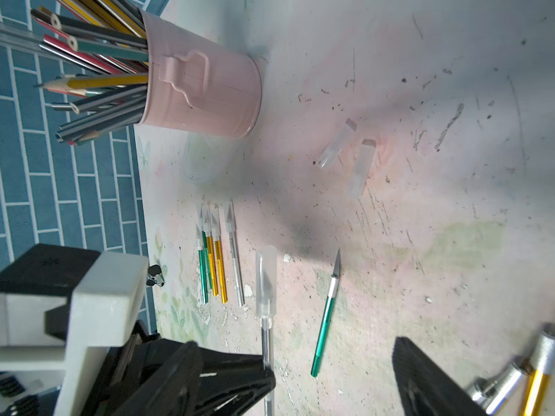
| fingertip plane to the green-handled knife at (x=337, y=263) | 11.7cm |
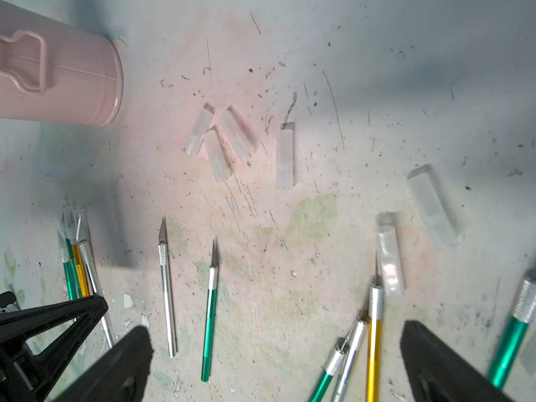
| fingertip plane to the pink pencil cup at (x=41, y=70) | 16.8cm |
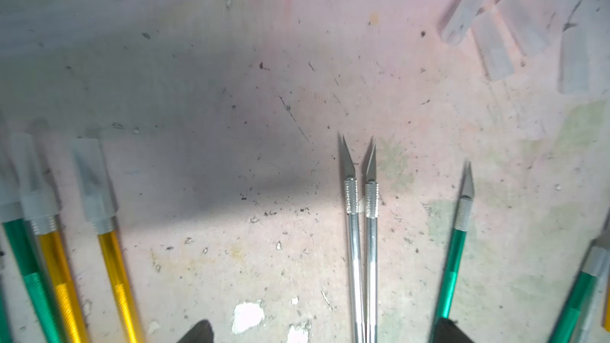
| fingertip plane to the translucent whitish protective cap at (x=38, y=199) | 5.3cm |
